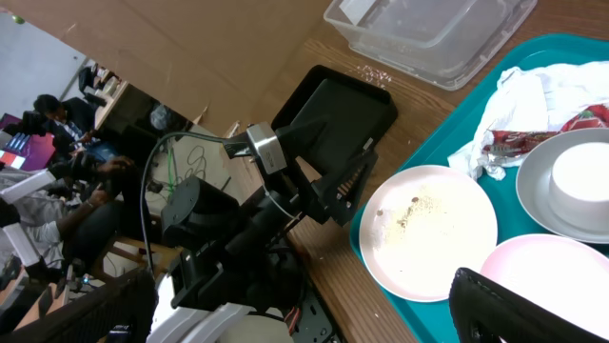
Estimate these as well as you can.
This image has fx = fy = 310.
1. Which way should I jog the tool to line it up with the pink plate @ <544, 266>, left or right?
right
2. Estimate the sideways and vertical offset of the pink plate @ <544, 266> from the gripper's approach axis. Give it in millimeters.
257 millimeters right, then 157 millimeters down
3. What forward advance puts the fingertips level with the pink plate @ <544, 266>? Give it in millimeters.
183 millimeters
